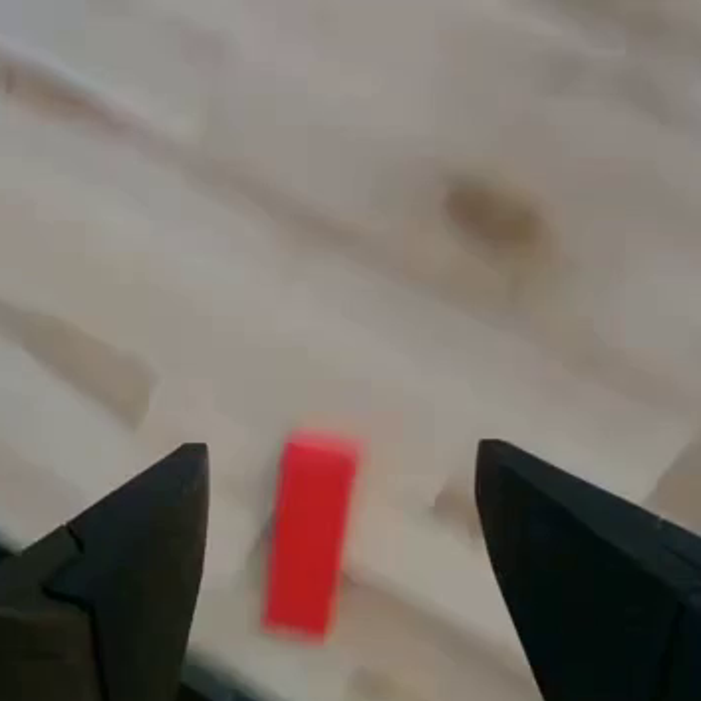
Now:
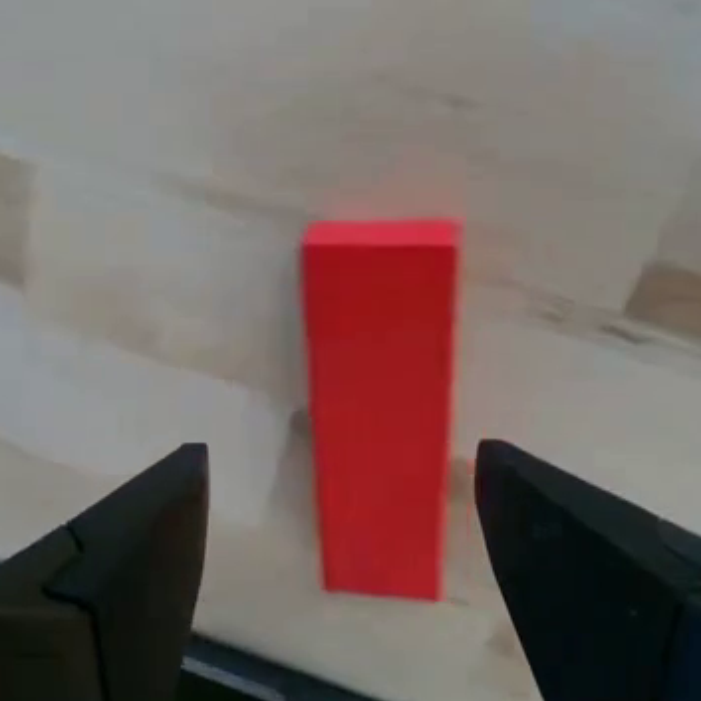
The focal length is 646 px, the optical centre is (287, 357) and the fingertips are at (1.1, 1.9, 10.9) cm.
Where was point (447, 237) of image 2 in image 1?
[351, 452]
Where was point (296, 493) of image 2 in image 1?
[254, 578]
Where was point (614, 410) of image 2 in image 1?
[425, 555]
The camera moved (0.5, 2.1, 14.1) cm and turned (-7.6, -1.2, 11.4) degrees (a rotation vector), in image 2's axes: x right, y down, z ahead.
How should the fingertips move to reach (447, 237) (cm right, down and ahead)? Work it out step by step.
Match in image 1: (351, 452)
Lens distortion: small
Without the rotation = (351, 452) rotated by (7.6, 1.2, -11.4) degrees = (373, 351)
Disparity in y = 351 - 237 = 114 px
Pixels from centre = 351 - 357 = -6 px
Depth = (focal length × move down - pixels from centre × move ahead) / disparity = (646 × 2.1 - (-6) × 14.1) / 114 = (1356.6 - (-84.6)) / 114 = 1441.2 / 114 = 12.6 cm
Right of the camera = (x - centre x) × depth / focal length = (447 - 287) × 12.6 / 646 = 3.1 cm
Down from the camera = (y - centre y) × depth / focal length = (237 - 357) × 12.6 / 646 = -2.3 cm
Offset = (right, down, depth) - fingertips = (3.1, -2.3, 12.6) - (1.1, 1.9, 10.9) = (2.0, -4.2, 1.7) cm
If I closed now, would that point be between the fingertips? no
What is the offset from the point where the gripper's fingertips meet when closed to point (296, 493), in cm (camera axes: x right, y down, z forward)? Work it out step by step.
Match in image 1: (254, 578)
Lens distortion: small
Without the rotation = (254, 578) rotated by (7.6, 1.2, -11.4) degrees = (303, 487)
Disparity in x = 303 - 296 = 7 px, too small to triangulate
Depth ≈ 16.8 cm
Right of the camera = (x - centre x) × depth / focal length = (296 - 287) × 16.8 / 646 = 0.2 cm
Down from the camera = (y - centre y) × depth / focal length = (493 - 357) × 16.8 / 646 = 3.5 cm
Offset = (right, down, depth) - fingertips = (0.2, 3.5, 16.8) - (1.1, 1.9, 10.9) = (-0.9, 1.6, 5.9) cm
If I closed now, would that point be between the fingertips? no
